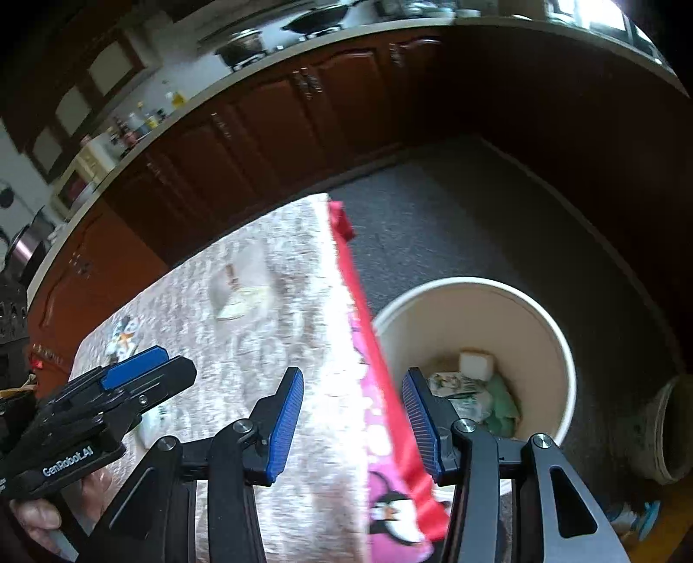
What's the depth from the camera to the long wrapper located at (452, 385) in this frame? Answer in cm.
Around 41.5 cm.
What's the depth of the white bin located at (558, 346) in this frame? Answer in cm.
Around 24.7 cm.
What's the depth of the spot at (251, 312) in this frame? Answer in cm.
Around 29.1 cm.
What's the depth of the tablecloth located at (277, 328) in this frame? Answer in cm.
Around 26.2 cm.
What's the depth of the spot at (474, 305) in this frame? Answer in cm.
Around 33.9 cm.
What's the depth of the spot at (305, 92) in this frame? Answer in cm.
Around 88.6 cm.
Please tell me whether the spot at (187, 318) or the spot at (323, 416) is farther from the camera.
The spot at (187, 318).
